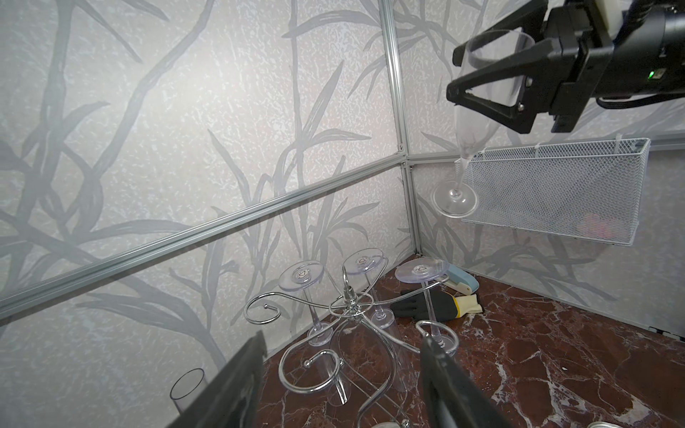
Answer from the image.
Operator: In this image, is the point at column 313, row 335 over 20 centimetres away from the camera?
Robot: yes
Operator: between the point at column 211, row 54 and the point at column 619, row 29 which is further from camera
Robot: the point at column 211, row 54
Operator: Kindly provide the distance between the point at column 211, row 54 and the point at column 313, row 335.
Robot: roughly 61.5 centimetres
Operator: Camera-to-point at column 232, row 272 range?
Robot: roughly 64.1 centimetres
Operator: Checking: how far is the point at column 325, row 245 from my camera right now?
Robot: roughly 80.7 centimetres
